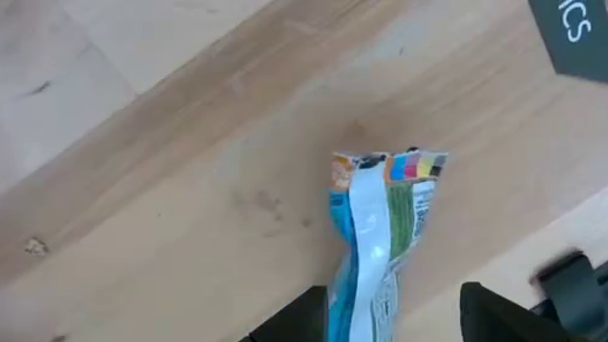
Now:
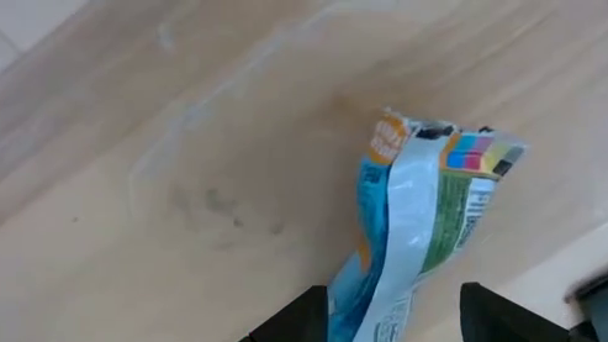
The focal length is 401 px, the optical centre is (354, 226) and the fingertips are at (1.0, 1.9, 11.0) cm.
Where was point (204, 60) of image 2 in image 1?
[263, 99]
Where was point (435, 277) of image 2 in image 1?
[408, 260]
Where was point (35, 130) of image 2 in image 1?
[137, 150]
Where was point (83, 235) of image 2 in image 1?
[164, 227]
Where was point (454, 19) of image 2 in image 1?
[438, 68]
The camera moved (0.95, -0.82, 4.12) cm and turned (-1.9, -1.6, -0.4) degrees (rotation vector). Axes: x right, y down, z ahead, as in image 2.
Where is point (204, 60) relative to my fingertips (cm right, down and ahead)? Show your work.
Same point in image 1: (263, 99)
Lens distortion: small
Corrected for the turn = (263, 99) rotated by (1.9, 1.6, 0.4) degrees = (275, 84)
Parallax in x = 275 - 204 = 71 px
Pixels from centre = 275 - 354 = -79 px
Depth = (focal length * move right - pixels from centre * move ahead) / parallax = (401 * 0.95 - (-79) * 4.12) / 71 = (380.95 - (-325.48)) / 71 = 706.43 / 71 = 9.9 cm
Right of the camera = (x - centre x) * depth / focal length = (204 - 354) * 9.9 / 401 = -3.7 cm
Down from the camera = (y - centre y) * depth / focal length = (60 - 226) * 9.9 / 401 = -4.1 cm
From the fingertips = (right, down, depth) - fingertips = (-3.7, -4.1, 9.9) - (1.0, 1.9, 11.0) = (-4.7, -6.0, -1.1) cm
Would closing now pinch that exact spot? no
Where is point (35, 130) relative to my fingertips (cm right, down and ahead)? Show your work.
Same point in image 1: (137, 150)
Lens distortion: small
Corrected for the turn = (137, 150) rotated by (1.9, 1.6, 0.4) degrees = (150, 136)
Parallax in x = 150 - 35 = 115 px
Pixels from centre = 150 - 354 = -204 px
Depth = (focal length * move right - pixels from centre * move ahead) / parallax = (401 * 0.95 - (-204) * 4.12) / 115 = (380.95 - (-840.48)) / 115 = 1221.43 / 115 = 10.6 cm
Right of the camera ≈ -8.6 cm
Down from the camera ≈ -2.6 cm
From the fingertips = (right, down, depth) - fingertips = (-8.6, -2.6, 10.6) - (1.0, 1.9, 11.0) = (-9.6, -4.5, -0.4) cm
Would closing now pinch that exact spot? no
